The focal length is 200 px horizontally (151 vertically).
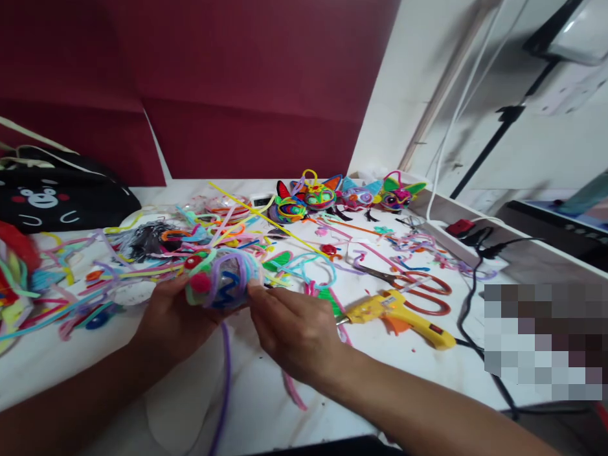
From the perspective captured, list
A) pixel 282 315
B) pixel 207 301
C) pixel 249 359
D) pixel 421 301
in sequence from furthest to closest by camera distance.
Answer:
1. pixel 421 301
2. pixel 249 359
3. pixel 207 301
4. pixel 282 315

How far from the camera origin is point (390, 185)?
1.952 ft

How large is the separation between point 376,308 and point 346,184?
1.461ft

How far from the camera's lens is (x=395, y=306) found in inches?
11.83

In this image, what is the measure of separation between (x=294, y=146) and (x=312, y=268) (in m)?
0.48

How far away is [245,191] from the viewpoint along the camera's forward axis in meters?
0.55

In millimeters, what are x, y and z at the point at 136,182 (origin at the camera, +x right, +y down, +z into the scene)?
(-437, -157, 501)

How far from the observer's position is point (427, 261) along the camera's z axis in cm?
42.5

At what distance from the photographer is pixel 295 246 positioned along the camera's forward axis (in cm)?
43.7

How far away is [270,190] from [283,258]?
0.29 m

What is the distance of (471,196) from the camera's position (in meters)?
0.81

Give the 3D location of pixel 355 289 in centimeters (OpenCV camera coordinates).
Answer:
(8.7, 13.9, 35.0)

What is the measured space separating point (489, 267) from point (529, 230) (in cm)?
81.3

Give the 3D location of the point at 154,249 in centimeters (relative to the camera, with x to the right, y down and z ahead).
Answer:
(-28.2, 5.3, 36.0)

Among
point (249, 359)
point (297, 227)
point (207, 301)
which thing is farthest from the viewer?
point (297, 227)

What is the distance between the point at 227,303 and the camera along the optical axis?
0.637 feet

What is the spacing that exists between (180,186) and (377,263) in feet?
1.87

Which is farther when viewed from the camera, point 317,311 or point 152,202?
point 152,202

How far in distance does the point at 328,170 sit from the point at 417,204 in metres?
0.30

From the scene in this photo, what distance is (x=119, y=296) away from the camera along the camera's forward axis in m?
0.25

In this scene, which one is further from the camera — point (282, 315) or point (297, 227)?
point (297, 227)

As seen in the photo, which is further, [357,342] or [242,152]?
[242,152]

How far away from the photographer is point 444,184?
0.75 m
